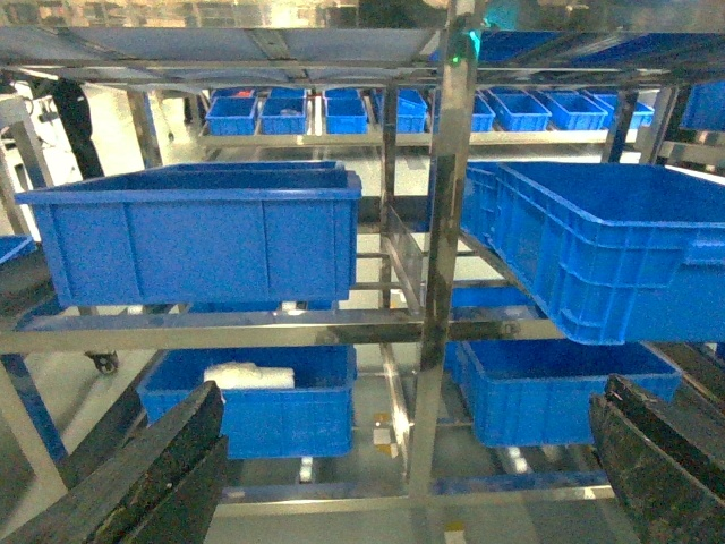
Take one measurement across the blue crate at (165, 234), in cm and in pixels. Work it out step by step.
True size: about 44.5 cm
Endpoints: (42, 237), (355, 231)
Size in pixels = sqrt((355 - 42)^2 + (237 - 231)^2) = 313 px
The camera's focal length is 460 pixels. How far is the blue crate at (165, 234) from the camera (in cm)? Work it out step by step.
Depth = focal length * true size / size in pixels = 460 * 44.5 / 313 = 65.4 cm
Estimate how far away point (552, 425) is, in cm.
97.1
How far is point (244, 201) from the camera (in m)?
0.636
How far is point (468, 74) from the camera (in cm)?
50.1
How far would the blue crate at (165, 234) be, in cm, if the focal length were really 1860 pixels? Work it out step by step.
Depth = focal length * true size / size in pixels = 1860 * 44.5 / 313 = 264.4 cm
